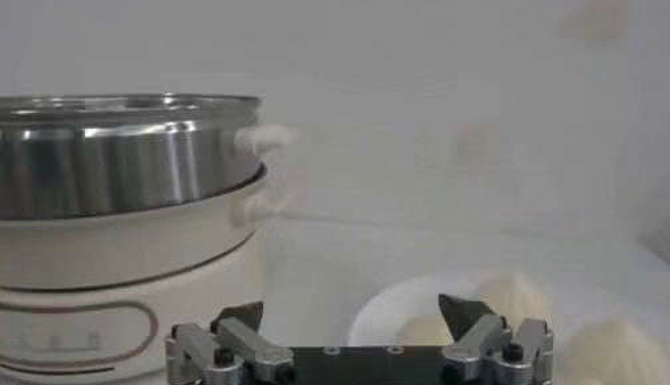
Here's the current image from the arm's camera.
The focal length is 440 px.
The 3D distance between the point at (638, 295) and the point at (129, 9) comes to 876 mm.
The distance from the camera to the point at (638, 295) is 544 mm.
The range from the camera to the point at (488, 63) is 649 mm.
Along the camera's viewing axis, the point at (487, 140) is 676 mm out.
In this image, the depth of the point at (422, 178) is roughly 705 mm.
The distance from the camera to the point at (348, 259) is 625 mm.
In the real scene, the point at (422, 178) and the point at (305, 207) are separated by 201 mm, point to point.
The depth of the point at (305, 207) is 747 mm.
